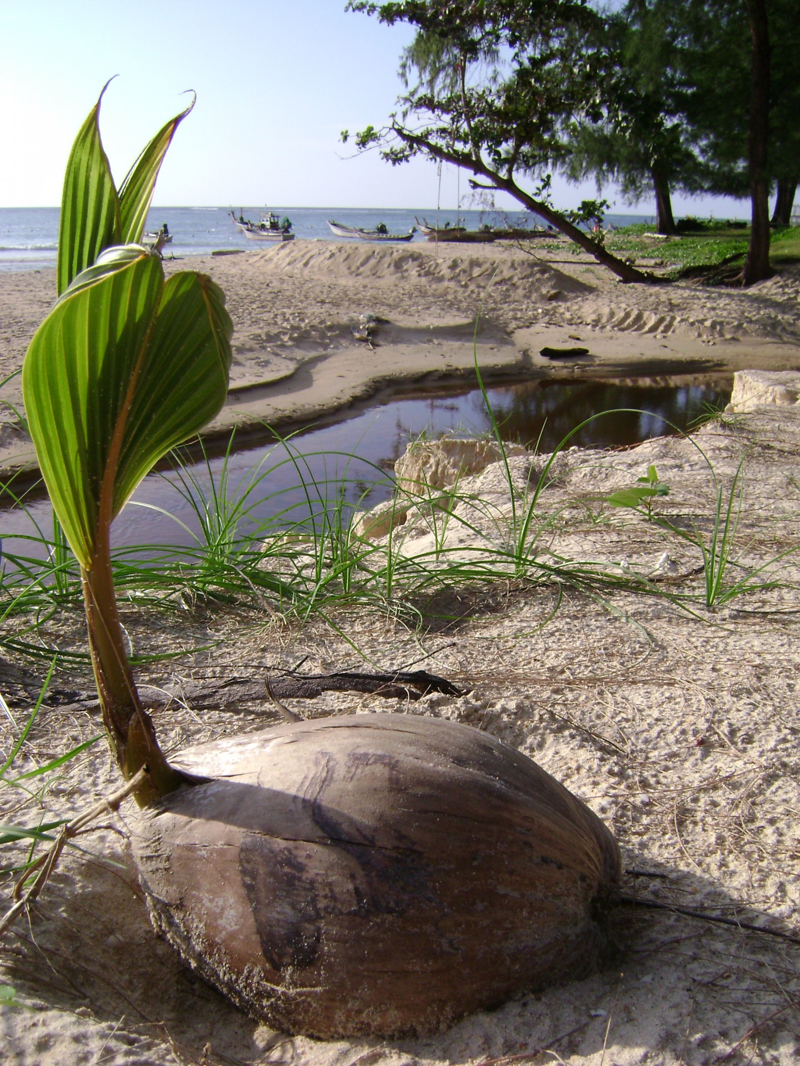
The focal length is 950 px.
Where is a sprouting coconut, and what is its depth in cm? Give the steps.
Position in the image: (291, 804)
Endpoints: (67, 164), (451, 1021)
Size in pixels = √((451 − 67)² + (1021 − 164)²) = 939 px
Real size ≈ 51.6 cm
Distance = focal length × real size ÷ size in pixels = 950 × 51.6 ÷ 939 = 52.2 cm
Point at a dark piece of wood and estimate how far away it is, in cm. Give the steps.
Position in the image: (289, 689)
Endpoints: (59, 708), (459, 689)
Size in pixels = √((459 − 59)² + (708 − 689)²) = 400 px
Real size ≈ 33.9 cm
Distance = focal length × real size ÷ size in pixels = 950 × 33.9 ÷ 400 = 80.5 cm
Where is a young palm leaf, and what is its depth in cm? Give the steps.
Position in the image: (119, 400)
Endpoints: (97, 106), (140, 799)
Size in pixels = √((140 − 97)² + (799 − 106)²) = 694 px
Real size ≈ 34.7 cm
Distance = focal length × real size ÷ size in pixels = 950 × 34.7 ÷ 694 = 47.5 cm
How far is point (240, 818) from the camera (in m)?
0.544
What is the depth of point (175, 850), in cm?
55.3
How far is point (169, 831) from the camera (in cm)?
55.9
